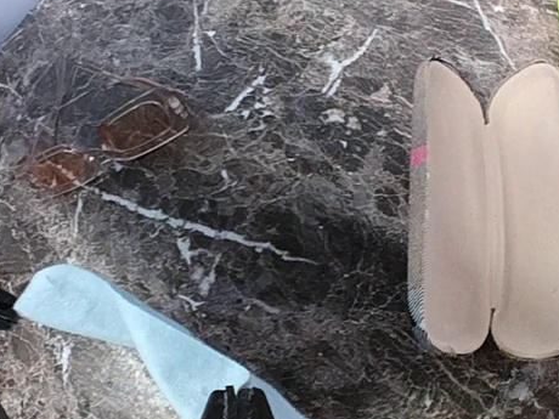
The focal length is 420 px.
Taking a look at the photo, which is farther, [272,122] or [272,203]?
[272,122]

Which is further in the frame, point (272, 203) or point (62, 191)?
point (62, 191)

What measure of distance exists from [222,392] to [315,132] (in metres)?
0.206

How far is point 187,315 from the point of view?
0.248 m

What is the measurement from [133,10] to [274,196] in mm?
277

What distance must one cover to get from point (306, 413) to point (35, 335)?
0.212 m

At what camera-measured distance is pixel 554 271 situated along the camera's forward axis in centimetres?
17.8

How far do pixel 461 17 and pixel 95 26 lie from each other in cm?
36.5

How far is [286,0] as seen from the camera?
1.057 feet

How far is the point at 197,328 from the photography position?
24.3 centimetres

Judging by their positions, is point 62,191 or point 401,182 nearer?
point 401,182

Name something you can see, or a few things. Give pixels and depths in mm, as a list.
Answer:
- sunglasses (107, 140): 286 mm
- cloth (137, 329): 103 mm
- case (503, 207): 213 mm

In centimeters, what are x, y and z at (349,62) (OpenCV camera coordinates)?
(5.1, -10.4, 28.2)

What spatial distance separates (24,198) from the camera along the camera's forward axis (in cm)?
32.7

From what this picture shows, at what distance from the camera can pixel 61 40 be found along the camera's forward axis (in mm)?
407

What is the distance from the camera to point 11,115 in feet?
1.257

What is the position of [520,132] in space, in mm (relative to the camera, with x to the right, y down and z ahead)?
(143, -43, 216)

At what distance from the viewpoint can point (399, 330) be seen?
0.212 m
